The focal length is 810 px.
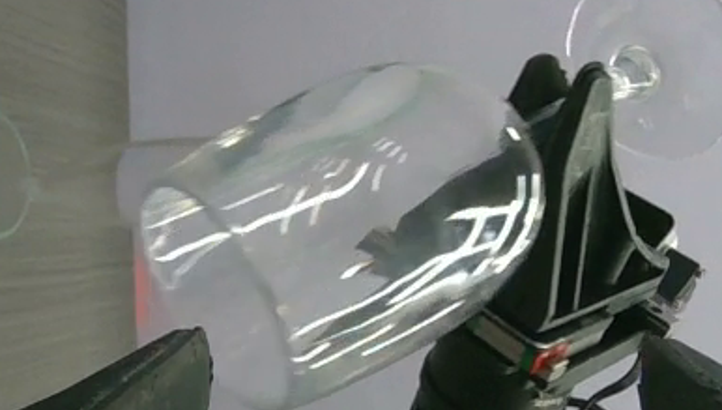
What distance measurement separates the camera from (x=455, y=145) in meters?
0.176

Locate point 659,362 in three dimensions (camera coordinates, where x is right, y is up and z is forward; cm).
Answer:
(4.9, -2.6, 12.7)

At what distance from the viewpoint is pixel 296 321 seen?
153 mm

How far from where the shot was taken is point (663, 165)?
791 millimetres

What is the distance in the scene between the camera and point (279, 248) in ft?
0.502

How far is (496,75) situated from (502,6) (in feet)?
0.231

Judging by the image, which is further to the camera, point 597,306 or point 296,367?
point 597,306

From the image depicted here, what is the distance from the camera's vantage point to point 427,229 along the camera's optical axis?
0.167 meters

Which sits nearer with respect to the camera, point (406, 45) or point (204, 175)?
point (204, 175)

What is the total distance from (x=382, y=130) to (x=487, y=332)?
0.388 ft

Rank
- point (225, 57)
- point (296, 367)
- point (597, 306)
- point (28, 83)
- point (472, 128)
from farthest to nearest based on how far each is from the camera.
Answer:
1. point (225, 57)
2. point (28, 83)
3. point (597, 306)
4. point (472, 128)
5. point (296, 367)

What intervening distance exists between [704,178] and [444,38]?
0.980 feet

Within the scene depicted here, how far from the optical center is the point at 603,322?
0.915 ft

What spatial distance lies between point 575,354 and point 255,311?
16.1 centimetres

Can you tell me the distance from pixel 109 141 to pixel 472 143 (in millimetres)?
684

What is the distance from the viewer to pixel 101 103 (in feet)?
2.613

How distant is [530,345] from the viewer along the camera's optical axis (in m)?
0.260

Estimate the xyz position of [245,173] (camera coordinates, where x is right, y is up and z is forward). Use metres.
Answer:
(-0.022, 0.006, 0.160)

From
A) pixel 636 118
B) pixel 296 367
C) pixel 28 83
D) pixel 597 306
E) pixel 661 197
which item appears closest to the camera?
pixel 296 367

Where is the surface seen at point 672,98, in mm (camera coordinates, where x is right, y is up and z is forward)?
(118, 41, 298)

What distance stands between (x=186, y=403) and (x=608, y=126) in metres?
0.162

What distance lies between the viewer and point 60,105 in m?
0.726
